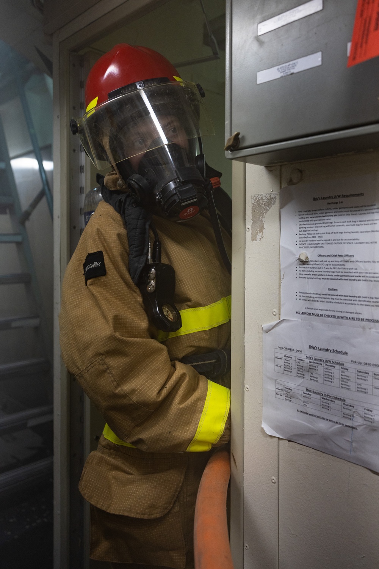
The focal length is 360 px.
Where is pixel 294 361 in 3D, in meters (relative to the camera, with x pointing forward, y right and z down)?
(0.81, 0.24, 0.17)

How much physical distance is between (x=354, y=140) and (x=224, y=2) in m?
1.72

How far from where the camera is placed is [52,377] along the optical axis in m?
2.42

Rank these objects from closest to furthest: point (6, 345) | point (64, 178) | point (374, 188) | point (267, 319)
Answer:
1. point (374, 188)
2. point (267, 319)
3. point (64, 178)
4. point (6, 345)

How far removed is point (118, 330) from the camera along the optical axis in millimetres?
987

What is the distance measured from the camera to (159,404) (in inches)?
38.7

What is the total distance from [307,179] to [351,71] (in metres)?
0.24

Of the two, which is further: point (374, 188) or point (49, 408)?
point (49, 408)

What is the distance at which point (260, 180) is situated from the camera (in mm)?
885

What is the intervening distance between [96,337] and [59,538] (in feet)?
4.35

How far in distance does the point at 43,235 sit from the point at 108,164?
143 centimetres

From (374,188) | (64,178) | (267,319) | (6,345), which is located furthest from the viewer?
(6,345)

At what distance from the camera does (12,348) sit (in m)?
2.29

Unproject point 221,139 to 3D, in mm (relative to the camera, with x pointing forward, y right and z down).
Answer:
(2299, 204, -922)

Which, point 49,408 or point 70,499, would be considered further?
point 49,408

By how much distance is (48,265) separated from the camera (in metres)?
2.49

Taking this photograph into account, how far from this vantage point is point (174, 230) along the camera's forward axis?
47.4 inches

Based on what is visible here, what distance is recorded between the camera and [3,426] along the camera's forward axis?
82.3 inches

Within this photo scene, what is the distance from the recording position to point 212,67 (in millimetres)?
2176

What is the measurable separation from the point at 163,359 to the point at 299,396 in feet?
1.27

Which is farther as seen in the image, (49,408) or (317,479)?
(49,408)

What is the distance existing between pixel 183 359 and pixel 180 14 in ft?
6.25

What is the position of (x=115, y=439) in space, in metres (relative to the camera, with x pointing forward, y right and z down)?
(1.15, -0.24, 0.49)
